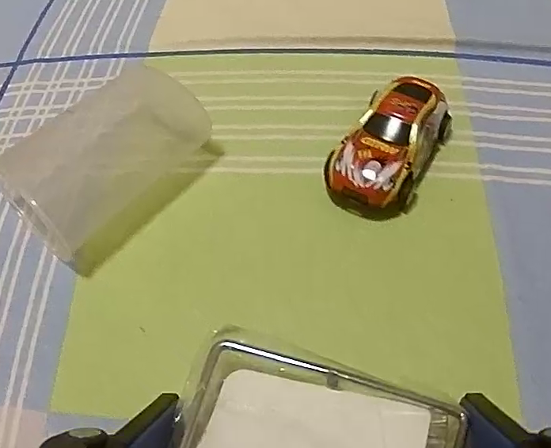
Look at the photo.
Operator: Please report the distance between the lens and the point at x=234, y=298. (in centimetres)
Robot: 19.3 cm.
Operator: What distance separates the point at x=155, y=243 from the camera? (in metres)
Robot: 0.207 m.
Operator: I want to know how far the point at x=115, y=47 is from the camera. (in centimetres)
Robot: 27.6 cm.
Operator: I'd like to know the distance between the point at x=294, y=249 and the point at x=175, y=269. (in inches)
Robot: 1.6 in.
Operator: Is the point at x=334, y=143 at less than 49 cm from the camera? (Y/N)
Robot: Y.
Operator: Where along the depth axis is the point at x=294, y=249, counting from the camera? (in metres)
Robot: 0.202 m.
